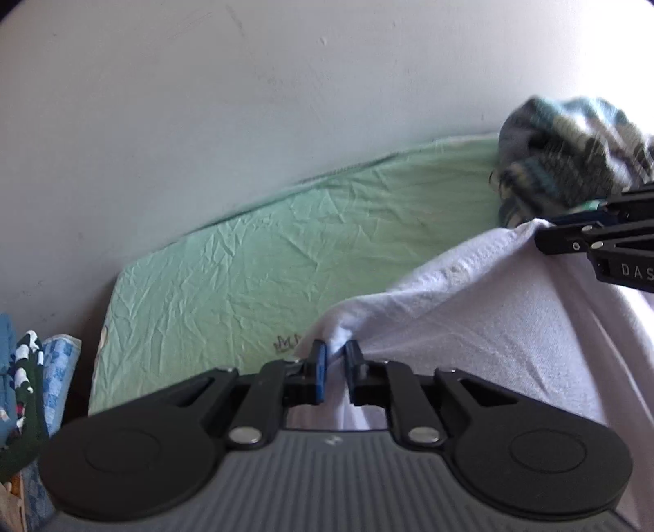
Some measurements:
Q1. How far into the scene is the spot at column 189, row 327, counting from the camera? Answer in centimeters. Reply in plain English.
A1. In camera coordinates, the spot at column 189, row 327 has a depth of 25.9 centimeters.

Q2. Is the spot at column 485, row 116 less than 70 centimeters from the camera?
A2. yes

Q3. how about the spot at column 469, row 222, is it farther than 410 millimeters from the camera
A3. no

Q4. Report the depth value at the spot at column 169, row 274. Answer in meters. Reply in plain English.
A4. The spot at column 169, row 274 has a depth from the camera of 0.319 meters.

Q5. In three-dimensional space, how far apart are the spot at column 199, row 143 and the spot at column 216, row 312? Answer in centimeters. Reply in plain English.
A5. The spot at column 216, row 312 lies at a distance from the spot at column 199, row 143 of about 18.9 centimeters.

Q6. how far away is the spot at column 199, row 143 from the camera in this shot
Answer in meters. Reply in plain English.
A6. The spot at column 199, row 143 is at a depth of 0.294 meters.

